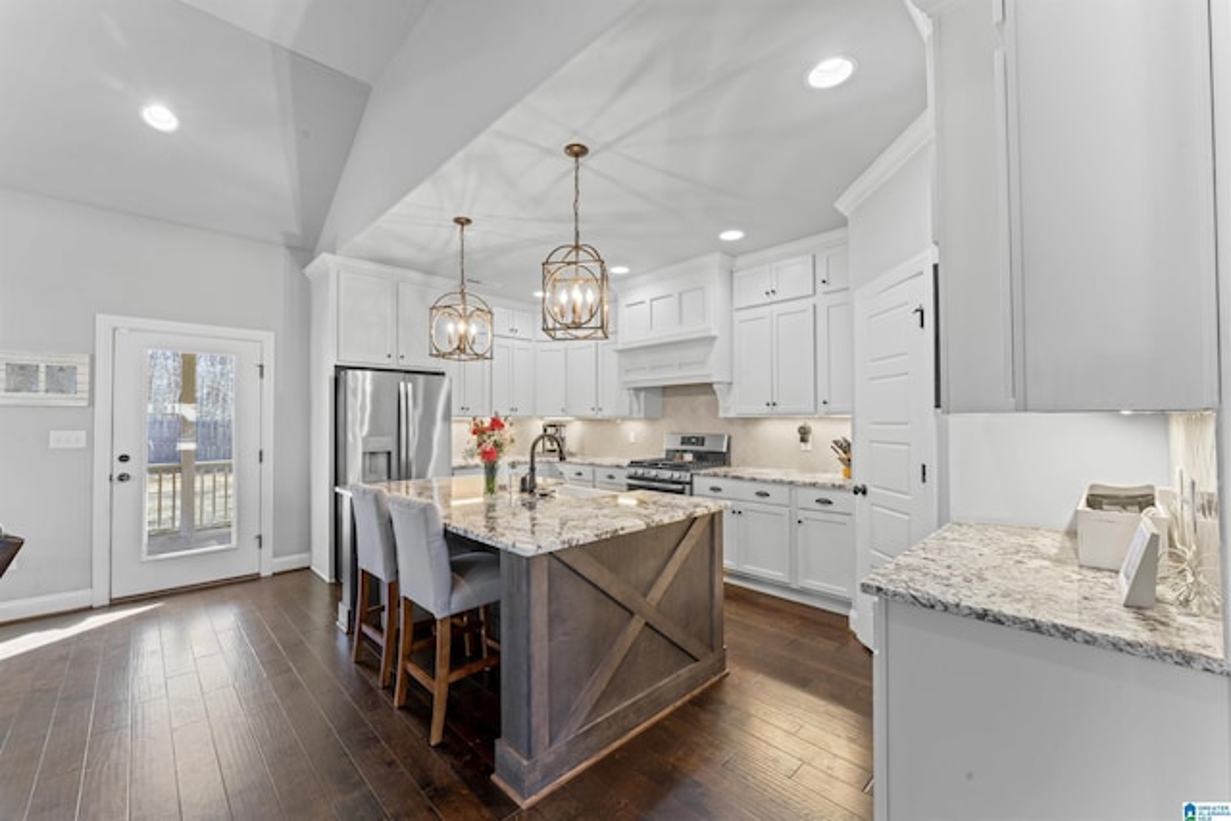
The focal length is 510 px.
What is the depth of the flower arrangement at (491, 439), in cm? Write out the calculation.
Edge pixels: (492, 414), (492, 462)
Actual size ≈ 26.3 cm
Apparent size = 462 − 414 = 48 px
Distance from the camera = focal length × actual size ÷ apparent size = 510 × 26.3 ÷ 48 = 279.4 cm
